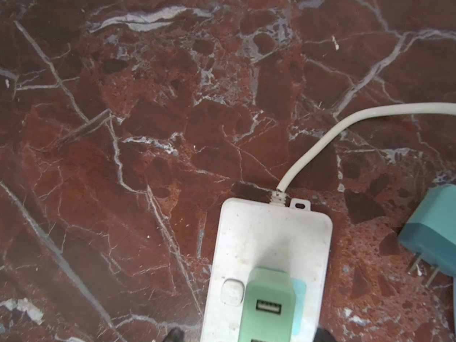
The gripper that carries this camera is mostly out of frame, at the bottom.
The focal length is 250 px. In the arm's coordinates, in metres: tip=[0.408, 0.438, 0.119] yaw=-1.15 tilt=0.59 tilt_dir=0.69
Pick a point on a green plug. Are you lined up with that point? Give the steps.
Green plug: pixel (264, 322)
Where the gripper would land: (254, 312)
Error right in the picture ≈ 0.005 m
Error up in the picture ≈ -0.003 m
Picture right, in the arm's axes = (cos(yaw), sin(yaw)) = (cos(-1.15), sin(-1.15)) = (0.408, -0.913)
Picture up, in the arm's axes = (-sin(yaw), cos(yaw)) = (0.913, 0.408)
Move = error right × picture right + error up × picture up = 0.005 × (0.408, -0.913) + (-0.003) × (0.913, 0.408) = (-0.001, -0.006) m
New position = tip + move = (0.408, 0.438) + (-0.001, -0.006) = (0.407, 0.432) m
Distance to move = √((-0.001)² + (-0.006)²) = 0.006 m
Lined up (within 0.02 m)? 0.006 < 0.02, so yes
